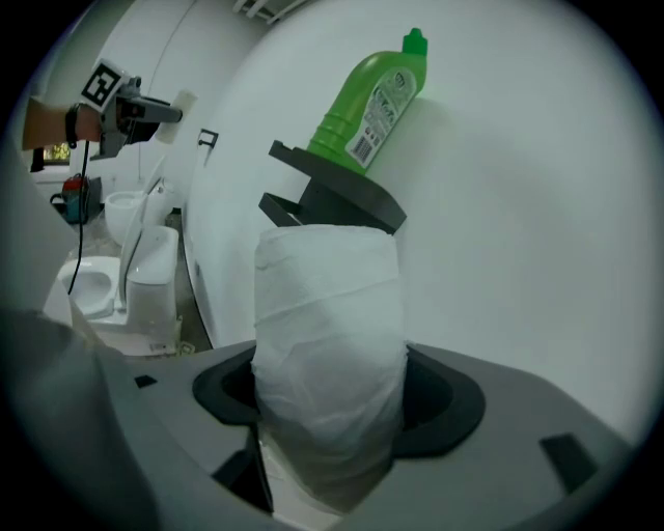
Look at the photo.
- depth at pixel (245,189): 38.2 cm.
- dist pixel (292,199) to the holder near (333,202): 9.6 cm.
- depth of the roll near (330,353): 6.7 cm.
- distance between pixel (248,351) and the roll near (330,353): 4.6 cm.
